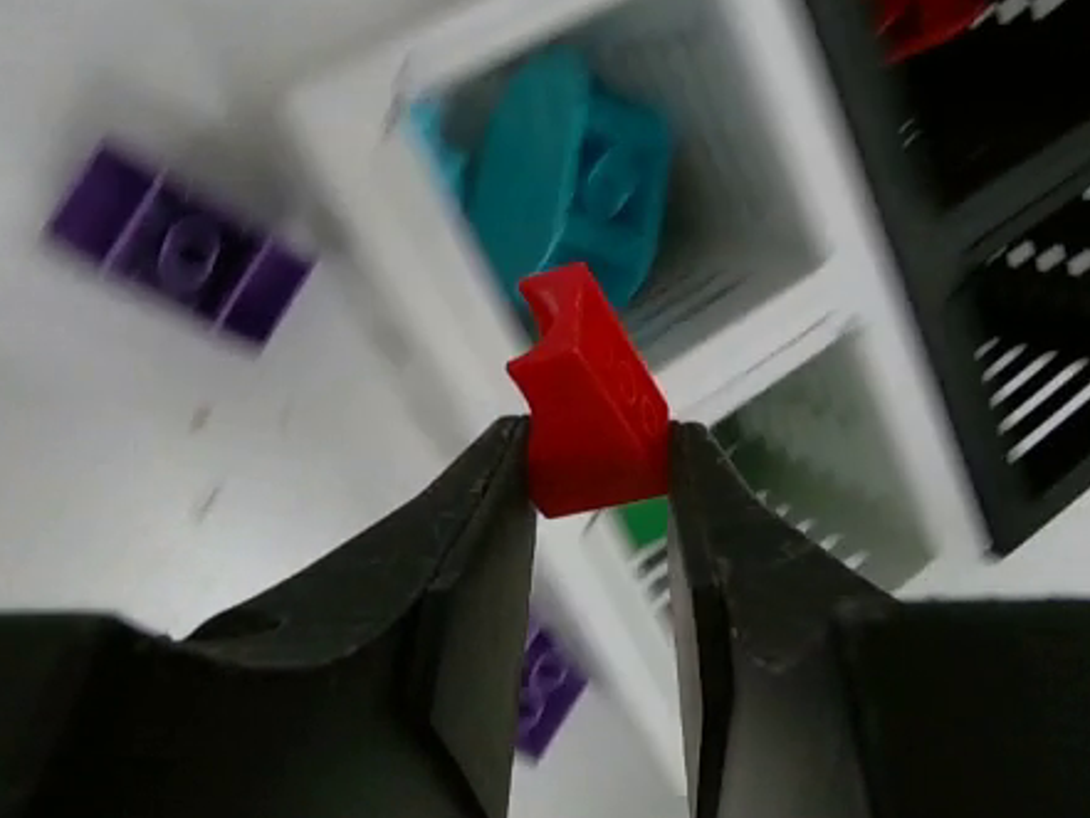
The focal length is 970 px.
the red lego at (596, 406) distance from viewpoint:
0.134 m
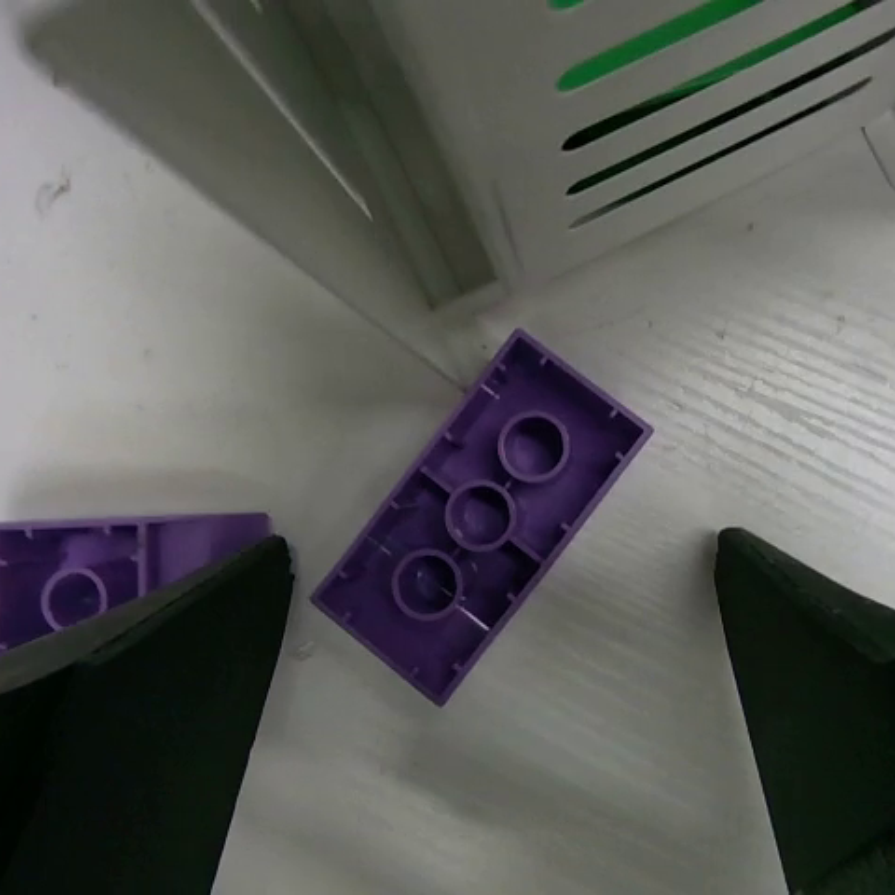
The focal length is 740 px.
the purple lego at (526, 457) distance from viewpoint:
0.137 m
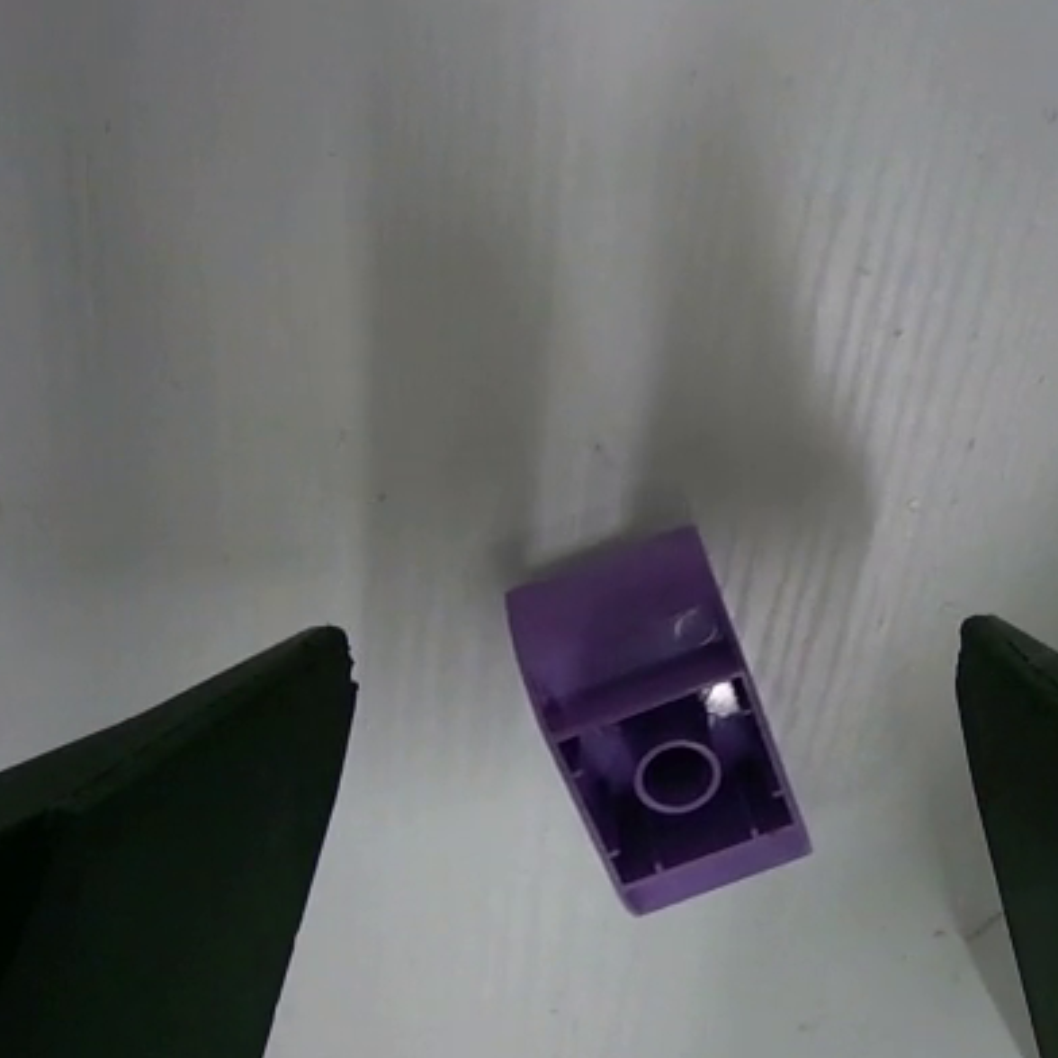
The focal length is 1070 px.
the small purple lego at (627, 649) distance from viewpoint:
0.156 m
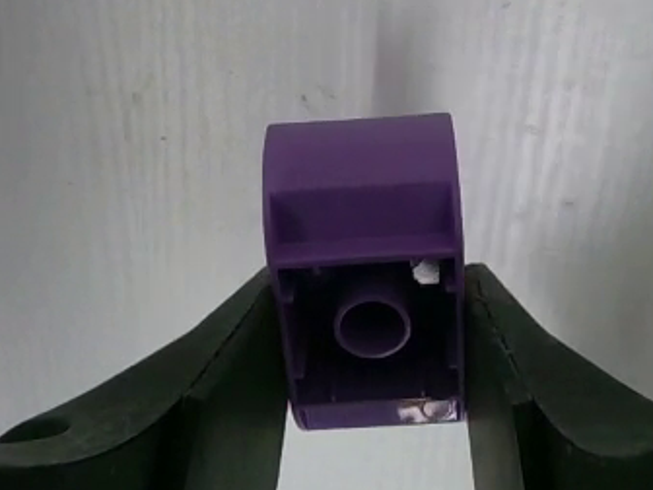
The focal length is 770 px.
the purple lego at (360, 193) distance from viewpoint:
0.114 m
